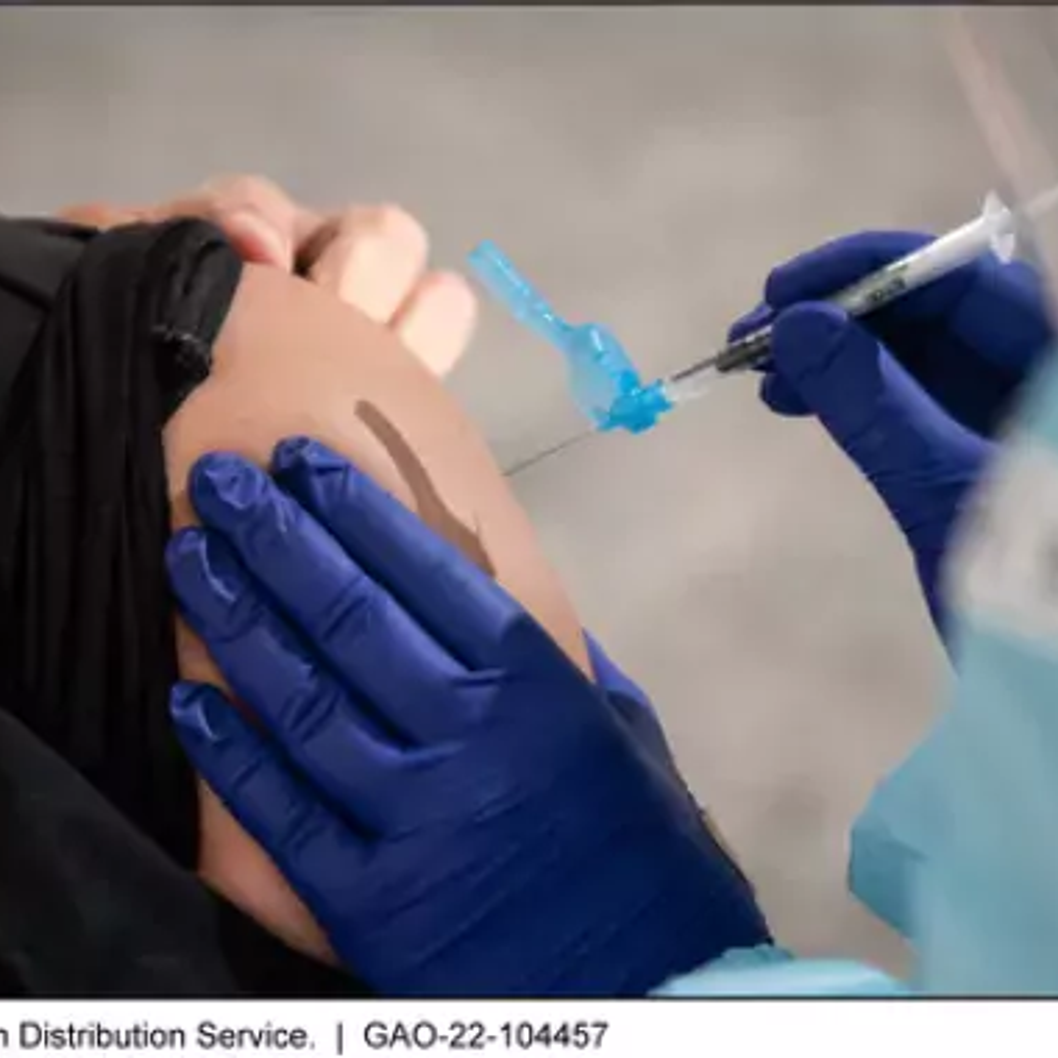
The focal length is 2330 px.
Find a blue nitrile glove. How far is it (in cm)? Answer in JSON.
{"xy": [432, 753], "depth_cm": 56.9}
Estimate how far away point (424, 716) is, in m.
0.572
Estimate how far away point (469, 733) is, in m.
0.572
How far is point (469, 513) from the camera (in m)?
0.600
